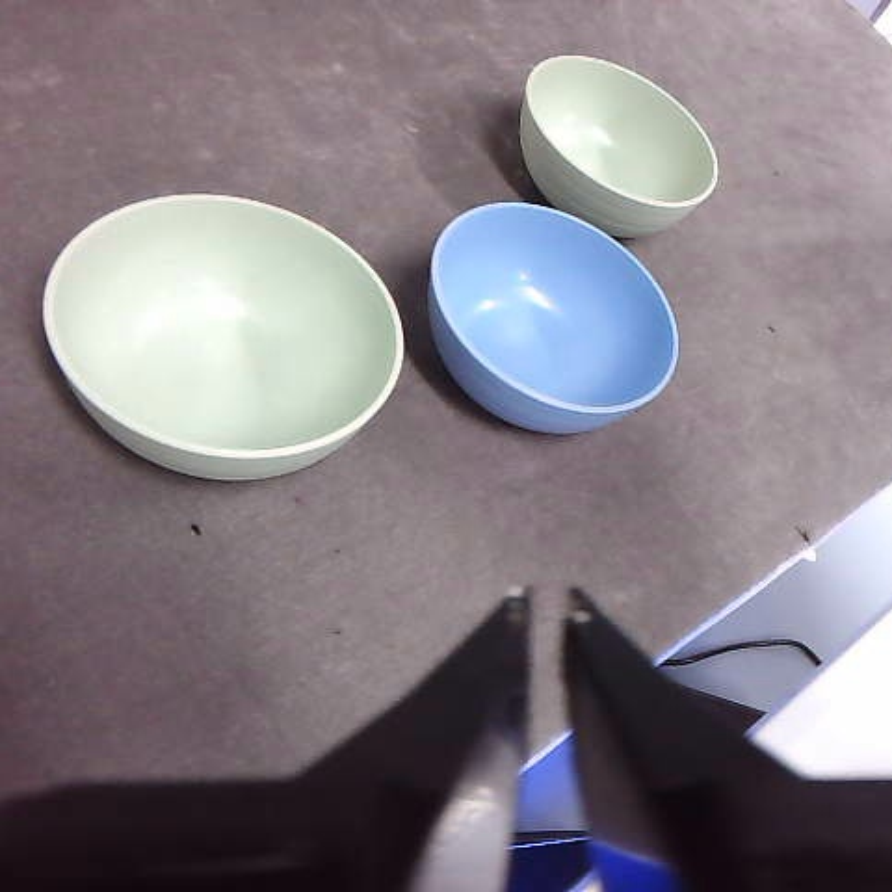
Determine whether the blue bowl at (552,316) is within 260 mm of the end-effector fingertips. no
